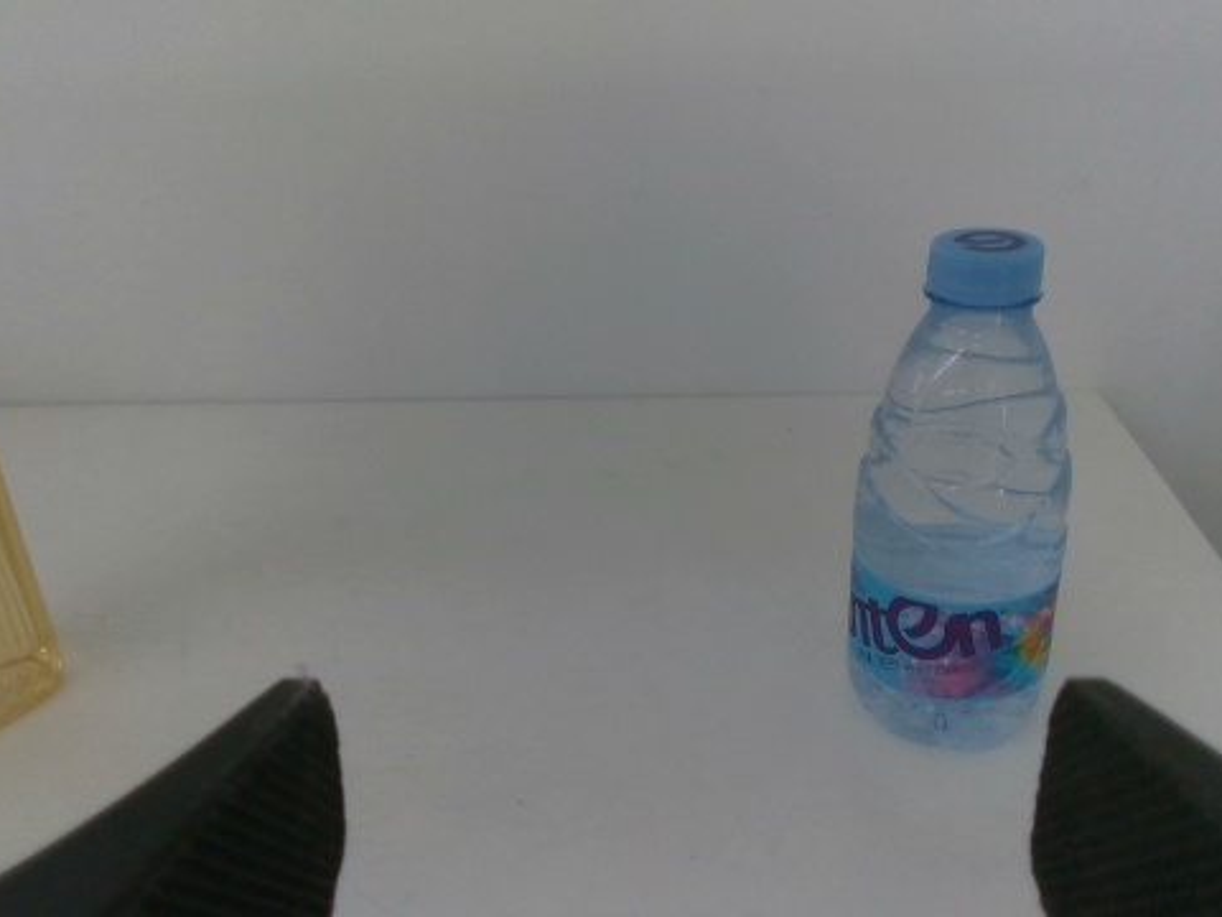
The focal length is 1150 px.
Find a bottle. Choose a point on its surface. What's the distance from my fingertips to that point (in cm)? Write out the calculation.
Where the fingertips would meet: at (693, 763), depth: about 11.9 cm
Bottle: at (966, 467), depth: about 33.2 cm
Forward = object depth - fingertip depth = 33.2 - 11.9 = 21.3 cm
Right of the fingertips: about 9.0 cm
Down from the fingertips: about -2.8 cm
Straight-line distance = sqrt(forward^2 + right^2 + down^2) = sqrt(21.3^2 + 9.0^2 + (-2.8)^2) = 23.3 cm
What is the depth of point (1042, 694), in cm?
41.1
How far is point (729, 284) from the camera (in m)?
0.614
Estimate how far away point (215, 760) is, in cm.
9.6
